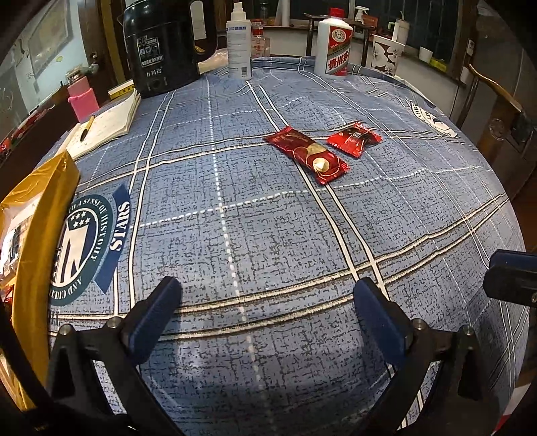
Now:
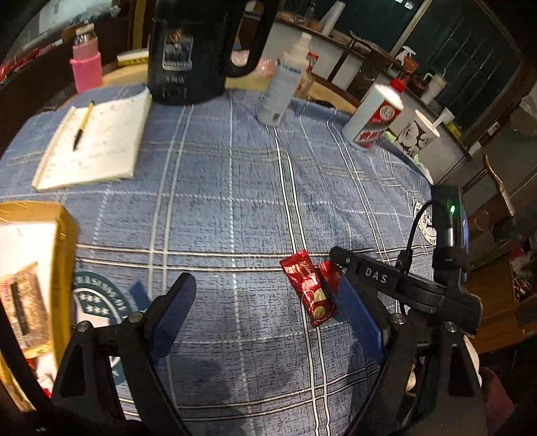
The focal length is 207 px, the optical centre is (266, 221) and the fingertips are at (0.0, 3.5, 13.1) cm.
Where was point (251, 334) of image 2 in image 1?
[236, 199]
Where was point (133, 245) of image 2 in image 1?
[122, 163]
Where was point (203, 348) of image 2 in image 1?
[175, 223]
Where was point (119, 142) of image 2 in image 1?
[116, 120]
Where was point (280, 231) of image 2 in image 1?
[260, 123]
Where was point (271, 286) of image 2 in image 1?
[255, 153]
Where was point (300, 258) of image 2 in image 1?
[285, 132]
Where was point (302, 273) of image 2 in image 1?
[288, 138]
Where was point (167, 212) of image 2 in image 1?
[154, 137]
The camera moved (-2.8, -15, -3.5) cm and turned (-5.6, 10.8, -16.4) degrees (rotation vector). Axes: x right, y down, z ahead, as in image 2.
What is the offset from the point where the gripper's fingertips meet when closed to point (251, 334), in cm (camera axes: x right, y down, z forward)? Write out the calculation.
Match in image 1: (236, 199)
Lens distortion: too large to triangulate
Estimated depth ≈ 17.7 cm
Right of the camera ≈ -1.4 cm
Down from the camera ≈ 10.9 cm
From the fingertips = (right, down, depth) − fingertips = (-1.4, 10.9, 17.7) − (0.0, 3.5, 13.1) = (-1.4, 7.4, 4.6) cm
Would closing now pinch that exact spot? no
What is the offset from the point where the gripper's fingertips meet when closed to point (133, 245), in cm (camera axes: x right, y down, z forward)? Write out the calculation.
Match in image 1: (122, 163)
Lens distortion: too large to triangulate
Estimated depth ≈ 17.7 cm
Right of the camera ≈ -13.5 cm
Down from the camera ≈ 2.5 cm
From the fingertips = (right, down, depth) − fingertips = (-13.5, 2.5, 17.7) − (0.0, 3.5, 13.1) = (-13.5, -1.0, 4.6) cm
Would closing now pinch that exact spot? no
